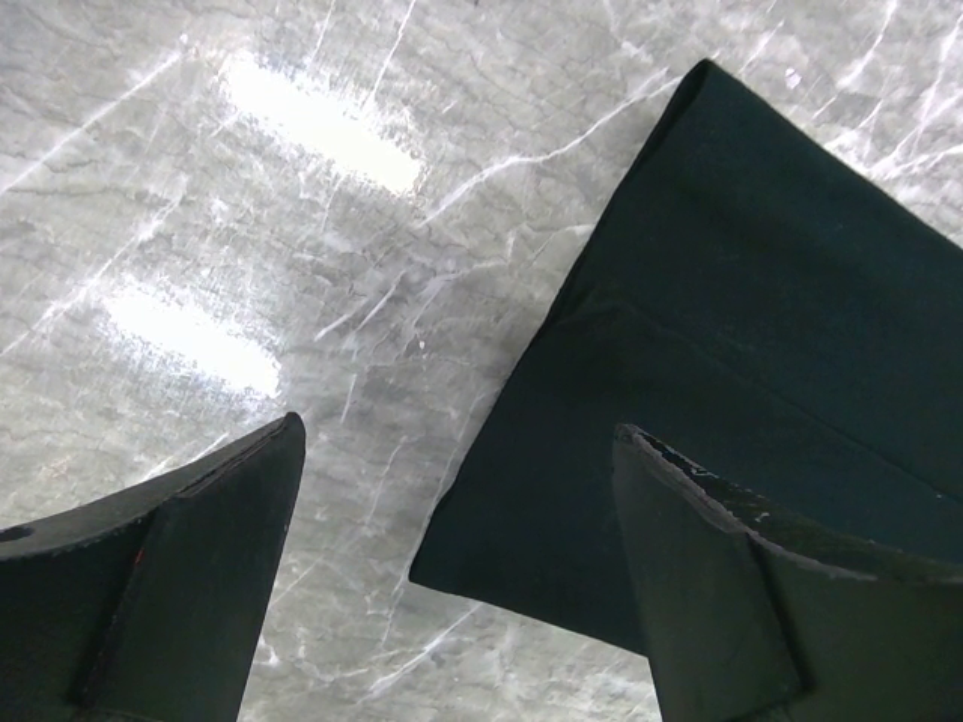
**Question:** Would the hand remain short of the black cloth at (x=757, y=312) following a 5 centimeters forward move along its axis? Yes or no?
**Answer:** Yes

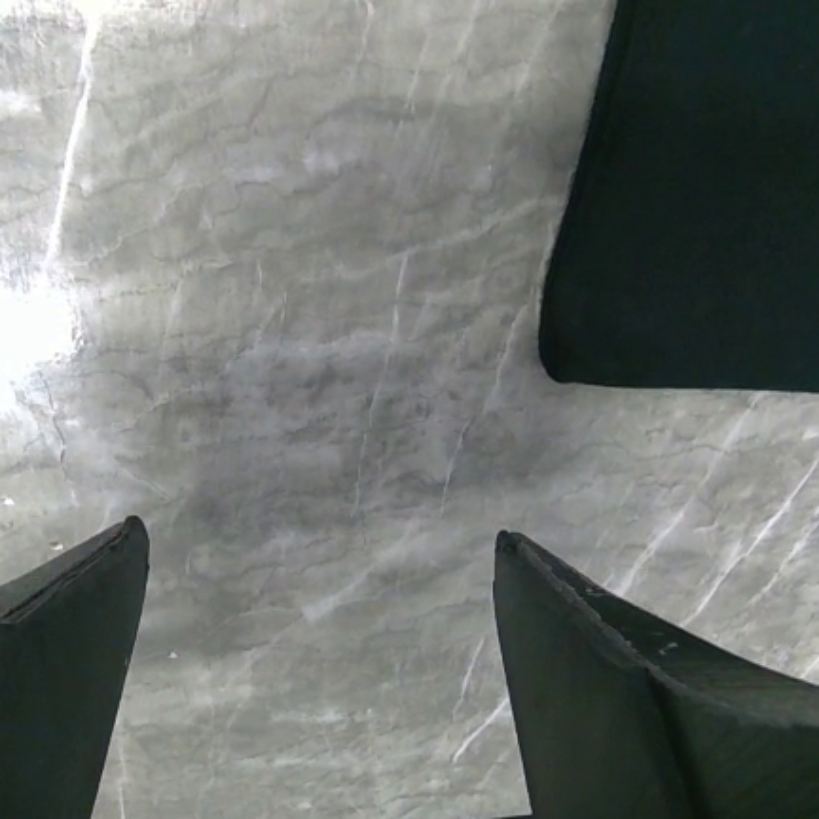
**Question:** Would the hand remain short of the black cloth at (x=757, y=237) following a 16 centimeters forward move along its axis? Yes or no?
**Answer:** No

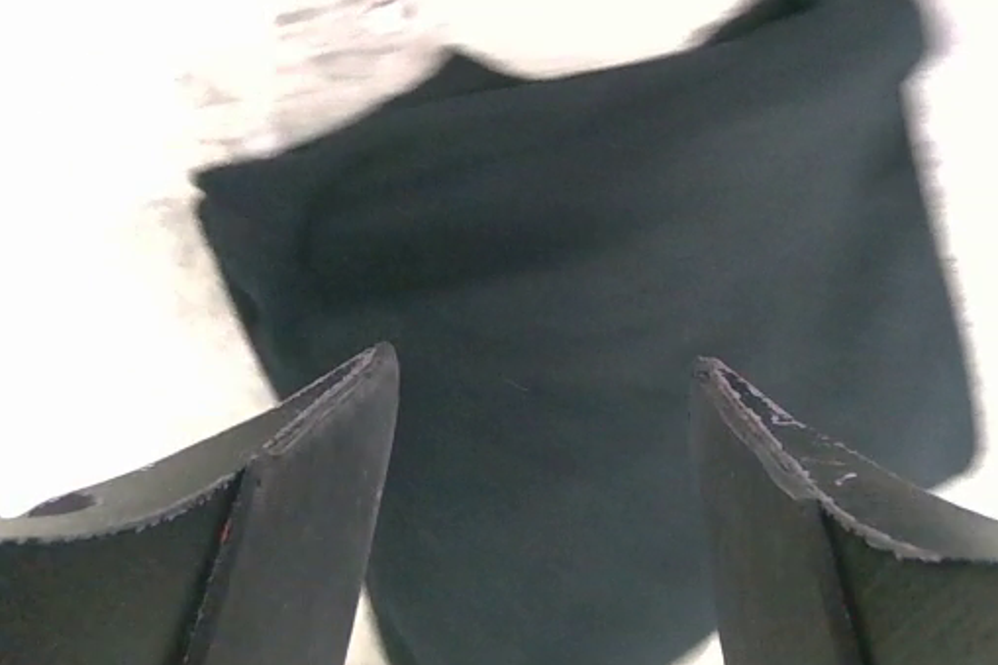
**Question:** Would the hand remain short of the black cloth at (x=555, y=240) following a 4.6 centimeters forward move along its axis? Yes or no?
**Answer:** Yes

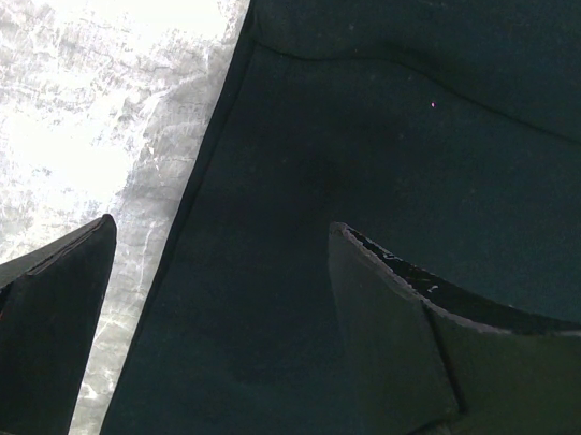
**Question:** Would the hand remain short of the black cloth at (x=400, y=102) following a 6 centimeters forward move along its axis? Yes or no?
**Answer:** Yes

